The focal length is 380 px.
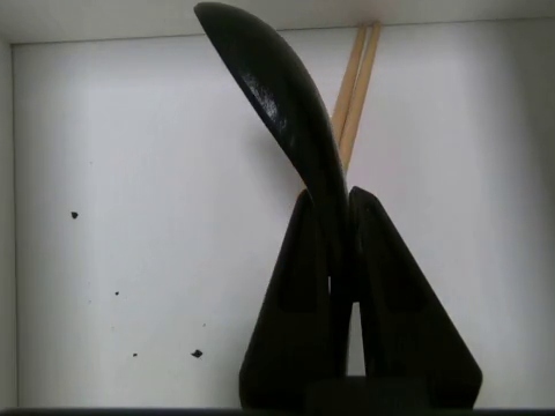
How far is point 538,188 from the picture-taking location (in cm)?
17.8

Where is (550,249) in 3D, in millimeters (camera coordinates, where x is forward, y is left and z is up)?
(173, -138, -21)

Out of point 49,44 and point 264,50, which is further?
point 49,44

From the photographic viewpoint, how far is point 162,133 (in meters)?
0.185

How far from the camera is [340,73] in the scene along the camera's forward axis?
18.9 centimetres

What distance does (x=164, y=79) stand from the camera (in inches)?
7.43

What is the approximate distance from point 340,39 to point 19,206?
0.575 feet

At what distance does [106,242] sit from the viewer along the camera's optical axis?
0.581 feet

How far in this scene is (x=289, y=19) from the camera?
181mm

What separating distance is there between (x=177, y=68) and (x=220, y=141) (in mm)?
43

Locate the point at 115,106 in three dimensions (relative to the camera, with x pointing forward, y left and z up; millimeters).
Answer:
(187, 78, 49)

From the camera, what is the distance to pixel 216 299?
0.172 m

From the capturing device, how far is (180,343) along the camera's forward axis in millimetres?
169

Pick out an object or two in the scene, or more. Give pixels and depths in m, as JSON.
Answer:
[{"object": "black spoon", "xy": [273, 98], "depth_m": 0.085}]

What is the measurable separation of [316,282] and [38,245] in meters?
0.151

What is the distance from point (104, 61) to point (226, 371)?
15.9cm

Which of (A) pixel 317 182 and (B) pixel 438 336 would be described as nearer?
(B) pixel 438 336

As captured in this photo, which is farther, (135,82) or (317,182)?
(135,82)
